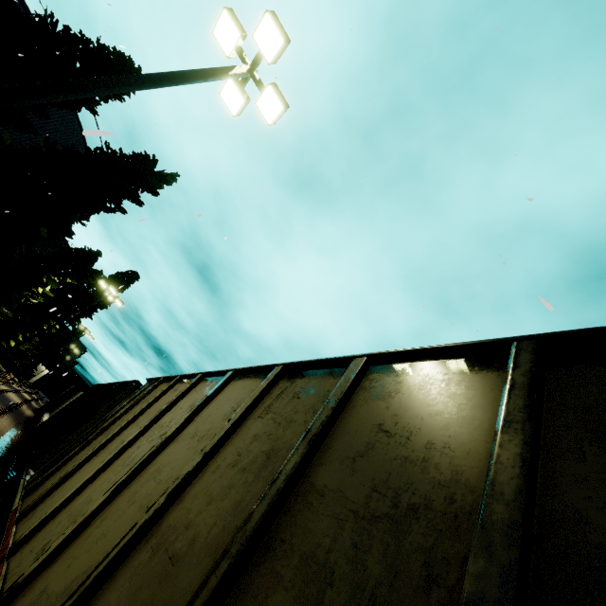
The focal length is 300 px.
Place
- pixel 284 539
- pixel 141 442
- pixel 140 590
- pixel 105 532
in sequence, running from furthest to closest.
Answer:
pixel 141 442
pixel 105 532
pixel 140 590
pixel 284 539

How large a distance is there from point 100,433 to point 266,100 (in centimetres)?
828

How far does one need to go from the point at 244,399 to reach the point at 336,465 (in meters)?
1.79

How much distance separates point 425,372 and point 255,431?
1.51m

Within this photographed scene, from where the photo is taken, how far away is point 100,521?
2.82 m

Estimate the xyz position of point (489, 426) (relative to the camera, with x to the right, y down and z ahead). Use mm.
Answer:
(868, 576, 1413)

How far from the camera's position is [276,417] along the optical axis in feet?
8.55

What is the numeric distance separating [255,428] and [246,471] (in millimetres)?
471

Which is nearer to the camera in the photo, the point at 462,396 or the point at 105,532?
the point at 462,396

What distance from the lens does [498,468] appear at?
1156mm

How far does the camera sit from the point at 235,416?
2.90 meters

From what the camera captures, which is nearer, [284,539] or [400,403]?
[284,539]

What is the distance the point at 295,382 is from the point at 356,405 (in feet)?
3.16

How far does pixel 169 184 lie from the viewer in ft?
62.3

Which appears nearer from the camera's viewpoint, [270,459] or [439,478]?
[439,478]

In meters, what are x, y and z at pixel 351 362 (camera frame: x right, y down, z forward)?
(0.40, 0.49, 2.50)

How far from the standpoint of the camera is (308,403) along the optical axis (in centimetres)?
249

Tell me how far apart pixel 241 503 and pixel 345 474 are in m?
0.76

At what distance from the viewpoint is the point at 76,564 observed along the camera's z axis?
243 cm

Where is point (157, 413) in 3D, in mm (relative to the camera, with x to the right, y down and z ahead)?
(-2175, 1651, 4535)

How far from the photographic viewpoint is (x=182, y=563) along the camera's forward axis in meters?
1.78

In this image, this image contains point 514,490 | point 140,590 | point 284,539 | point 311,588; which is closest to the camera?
point 514,490

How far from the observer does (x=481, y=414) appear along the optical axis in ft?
4.89
